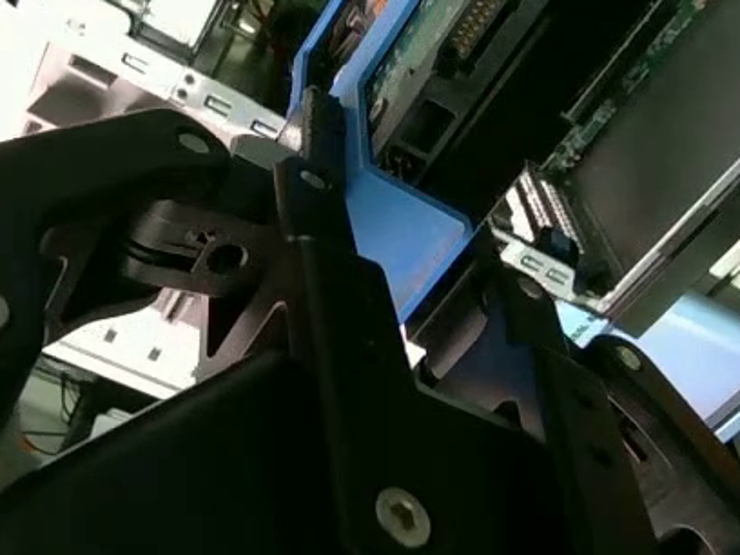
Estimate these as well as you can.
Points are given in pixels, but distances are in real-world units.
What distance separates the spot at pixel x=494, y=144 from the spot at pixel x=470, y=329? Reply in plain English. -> The direct distance between the spot at pixel x=494, y=144 and the spot at pixel x=470, y=329 works out to 36 mm.
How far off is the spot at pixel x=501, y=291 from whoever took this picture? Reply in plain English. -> Looking through the camera, the spot at pixel x=501, y=291 is about 129 mm away.
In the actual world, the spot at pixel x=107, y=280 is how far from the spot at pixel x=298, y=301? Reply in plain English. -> The real-world distance between the spot at pixel x=107, y=280 and the spot at pixel x=298, y=301 is approximately 32 mm.
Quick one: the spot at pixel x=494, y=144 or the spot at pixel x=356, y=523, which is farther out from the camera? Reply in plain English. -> Comparing how far the spot at pixel x=356, y=523 and the spot at pixel x=494, y=144 are from the camera, the farther is the spot at pixel x=494, y=144.
